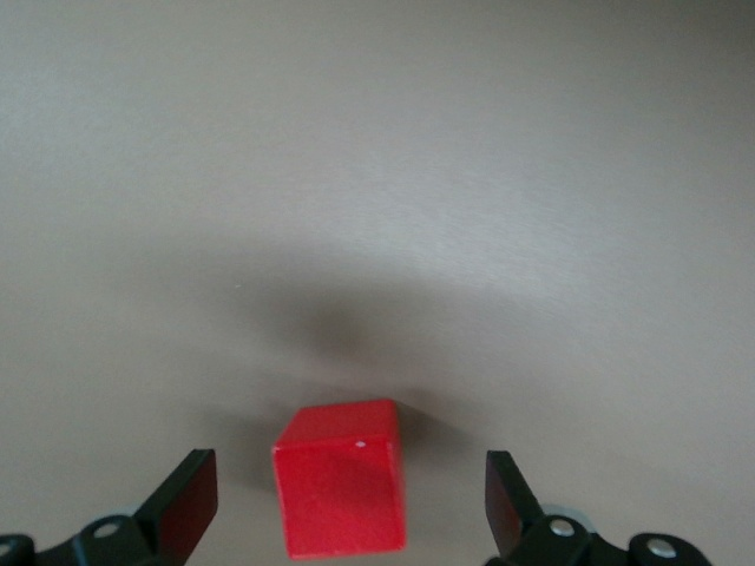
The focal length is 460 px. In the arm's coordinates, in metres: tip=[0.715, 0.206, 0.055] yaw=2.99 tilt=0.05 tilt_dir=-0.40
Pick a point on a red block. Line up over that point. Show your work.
Red block: at (336, 454)
Where the gripper would land: (358, 437)
Gap right in the image ≈ -0.008 m
Gap up in the image ≈ -0.006 m
Image right, in the arm's axes = (cos(yaw), sin(yaw)) = (cos(2.99), sin(2.99)) = (-0.989, 0.151)
Image up, in the arm's axes = (-sin(yaw), cos(yaw)) = (-0.151, -0.989)
Move = gap right × image right + gap up × image up = -0.008 × (-0.989, 0.151) + (-0.006) × (-0.151, -0.989) = (0.009, 0.005) m
New position = tip + move = (0.715, 0.206) + (0.009, 0.005) = (0.724, 0.211) m
Distance to move = √(0.009² + 0.005²) = 0.010 m
Lined up before the move (within 0.02 m)? 0.010 < 0.02, so yes
